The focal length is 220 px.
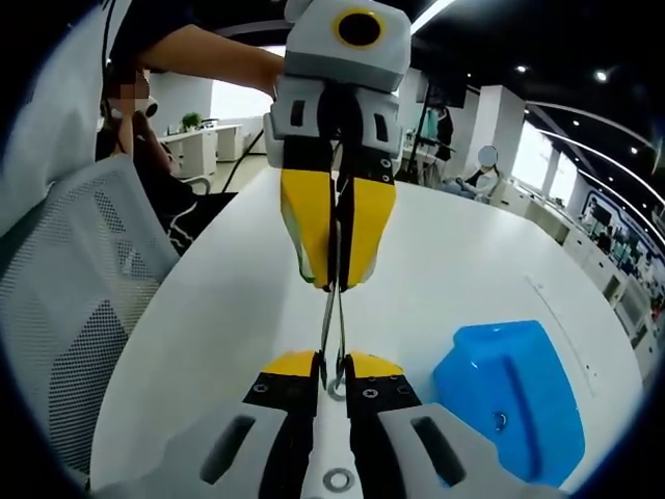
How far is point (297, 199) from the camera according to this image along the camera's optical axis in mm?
87

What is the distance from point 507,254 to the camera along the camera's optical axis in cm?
36.9

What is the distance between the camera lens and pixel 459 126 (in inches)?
129.80

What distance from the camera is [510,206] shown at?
7.906ft

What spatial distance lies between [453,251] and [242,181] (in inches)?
115.33

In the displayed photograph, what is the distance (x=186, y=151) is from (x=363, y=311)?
353.8 centimetres

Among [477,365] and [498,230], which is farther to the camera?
[498,230]

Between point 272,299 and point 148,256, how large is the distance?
167 mm

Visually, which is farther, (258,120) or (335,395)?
(258,120)

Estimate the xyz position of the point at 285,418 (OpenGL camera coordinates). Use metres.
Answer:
(-0.015, -0.049, -0.051)

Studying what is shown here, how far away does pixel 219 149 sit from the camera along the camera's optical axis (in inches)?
132.05

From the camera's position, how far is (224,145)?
10.940 feet

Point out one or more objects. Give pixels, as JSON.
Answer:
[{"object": "small ring", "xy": [338, 391]}]

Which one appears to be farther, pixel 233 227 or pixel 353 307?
pixel 233 227

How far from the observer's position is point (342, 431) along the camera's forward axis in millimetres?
114

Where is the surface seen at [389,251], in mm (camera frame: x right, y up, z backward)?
(79, 6, -308)

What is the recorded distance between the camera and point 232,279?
0.724ft

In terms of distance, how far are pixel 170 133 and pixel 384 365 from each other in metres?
3.92
